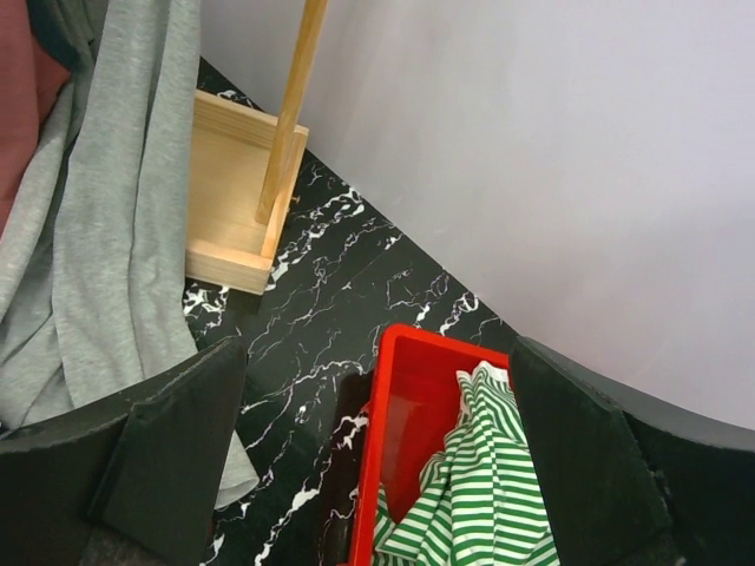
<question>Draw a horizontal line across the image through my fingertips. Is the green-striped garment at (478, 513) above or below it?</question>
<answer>The green-striped garment at (478, 513) appears below the fingertips in the image.</answer>
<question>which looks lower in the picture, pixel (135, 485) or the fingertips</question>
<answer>In the picture, pixel (135, 485) appears lower than the fingertips.</answer>
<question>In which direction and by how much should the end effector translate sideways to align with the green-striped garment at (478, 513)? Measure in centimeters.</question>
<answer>Looks like 8 cm to the right.</answer>
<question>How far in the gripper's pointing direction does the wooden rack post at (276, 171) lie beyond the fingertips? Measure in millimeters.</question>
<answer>Estimated 334 mm.</answer>
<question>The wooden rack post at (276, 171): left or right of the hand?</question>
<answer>Left, judging by the image.</answer>
